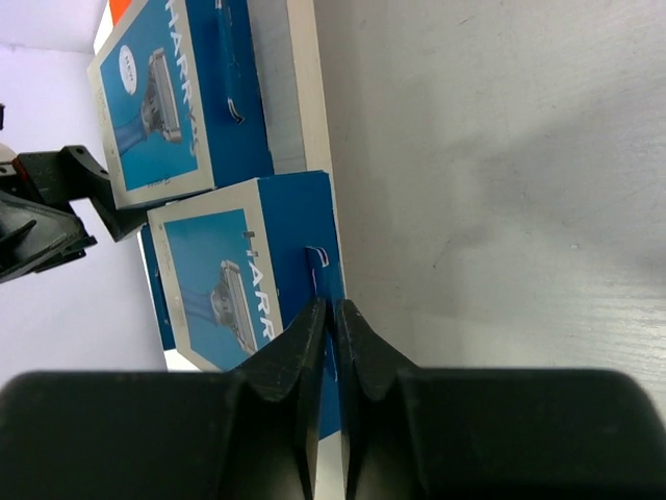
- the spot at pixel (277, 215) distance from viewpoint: 6 inches
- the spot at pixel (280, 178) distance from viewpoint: 6 inches
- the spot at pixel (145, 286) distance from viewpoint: 33 inches
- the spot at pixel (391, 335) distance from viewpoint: 10 inches
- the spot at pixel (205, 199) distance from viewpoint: 8 inches
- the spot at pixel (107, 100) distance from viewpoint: 11 inches
